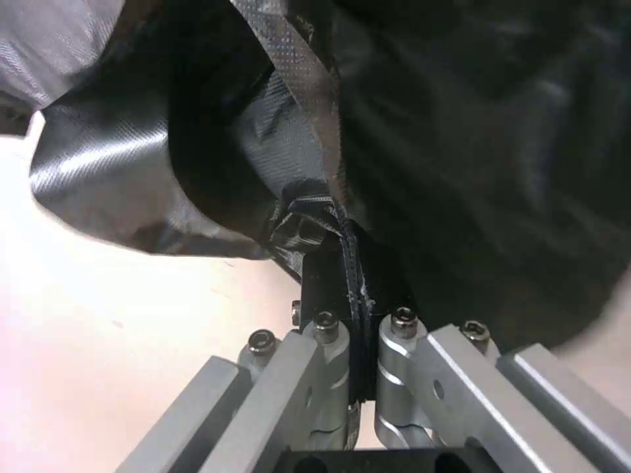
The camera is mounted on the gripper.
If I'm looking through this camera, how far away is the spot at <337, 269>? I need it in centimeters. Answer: It's about 12.1 centimeters away.
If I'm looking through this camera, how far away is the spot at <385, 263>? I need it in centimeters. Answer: It's about 12.1 centimeters away.
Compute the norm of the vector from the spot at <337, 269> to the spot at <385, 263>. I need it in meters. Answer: That's roughly 0.018 meters.
